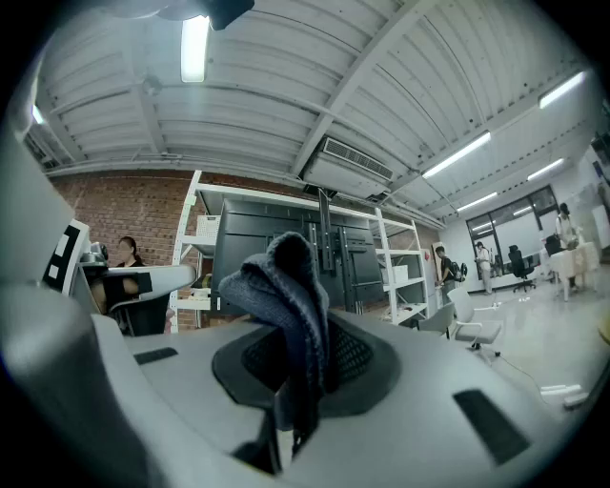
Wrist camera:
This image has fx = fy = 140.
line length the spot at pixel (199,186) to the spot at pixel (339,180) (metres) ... 1.78
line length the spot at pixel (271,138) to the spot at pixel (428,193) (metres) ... 3.46
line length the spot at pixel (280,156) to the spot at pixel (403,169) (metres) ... 2.09
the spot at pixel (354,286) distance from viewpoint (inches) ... 37
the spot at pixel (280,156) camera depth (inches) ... 76
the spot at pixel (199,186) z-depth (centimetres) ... 91
